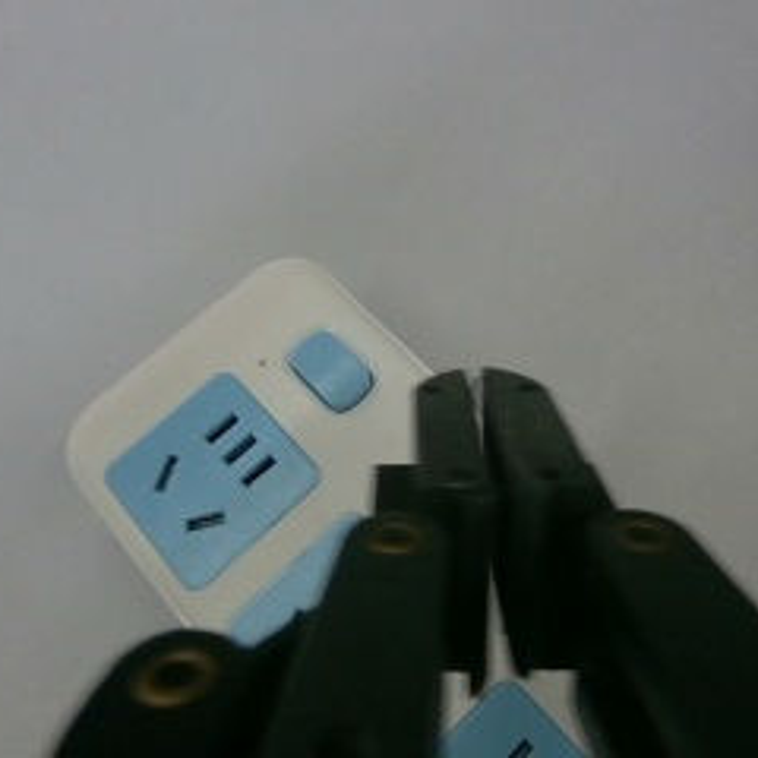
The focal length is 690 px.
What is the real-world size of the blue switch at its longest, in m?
I'd say 0.019 metres.
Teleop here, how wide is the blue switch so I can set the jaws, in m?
I'd put it at 0.012 metres.
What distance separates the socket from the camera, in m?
Somewhere near 0.141 metres.
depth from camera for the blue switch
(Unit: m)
Its depth is about 0.147 metres.
